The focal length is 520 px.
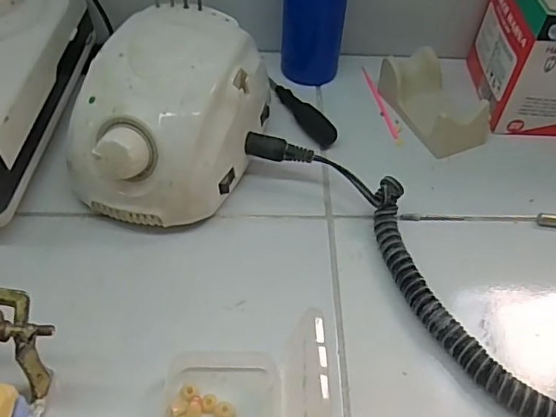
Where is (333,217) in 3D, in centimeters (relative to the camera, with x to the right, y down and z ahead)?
(3.8, 0.6, 34.8)

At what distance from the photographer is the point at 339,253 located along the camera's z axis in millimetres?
330

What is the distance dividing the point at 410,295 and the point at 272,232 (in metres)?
0.098

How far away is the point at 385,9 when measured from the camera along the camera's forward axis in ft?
1.767

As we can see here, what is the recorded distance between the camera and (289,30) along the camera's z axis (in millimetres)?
414

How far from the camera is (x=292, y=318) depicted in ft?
0.979

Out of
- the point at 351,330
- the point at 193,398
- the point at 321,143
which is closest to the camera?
the point at 193,398

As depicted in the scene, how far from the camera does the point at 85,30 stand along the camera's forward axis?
41.3cm

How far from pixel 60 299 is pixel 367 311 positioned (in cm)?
18.4

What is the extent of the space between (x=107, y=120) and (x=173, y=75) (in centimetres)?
4.7

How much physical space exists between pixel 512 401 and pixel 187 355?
0.171 meters

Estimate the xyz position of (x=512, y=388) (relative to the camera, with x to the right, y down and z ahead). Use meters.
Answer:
(0.121, 0.092, 0.257)

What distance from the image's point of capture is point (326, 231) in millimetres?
341

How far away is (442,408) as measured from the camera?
0.264 meters

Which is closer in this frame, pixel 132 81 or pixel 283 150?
pixel 132 81

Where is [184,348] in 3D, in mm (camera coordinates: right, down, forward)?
(-50, 76, 279)

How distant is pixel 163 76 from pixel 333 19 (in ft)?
0.535

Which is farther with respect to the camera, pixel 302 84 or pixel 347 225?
pixel 302 84

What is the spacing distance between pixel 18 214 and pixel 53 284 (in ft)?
0.182

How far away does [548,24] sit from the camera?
32.5 centimetres

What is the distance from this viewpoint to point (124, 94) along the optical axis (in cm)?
30.7

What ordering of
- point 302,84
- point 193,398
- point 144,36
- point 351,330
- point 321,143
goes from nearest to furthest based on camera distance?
point 193,398 < point 351,330 < point 144,36 < point 321,143 < point 302,84

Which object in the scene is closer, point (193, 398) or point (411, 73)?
point (193, 398)
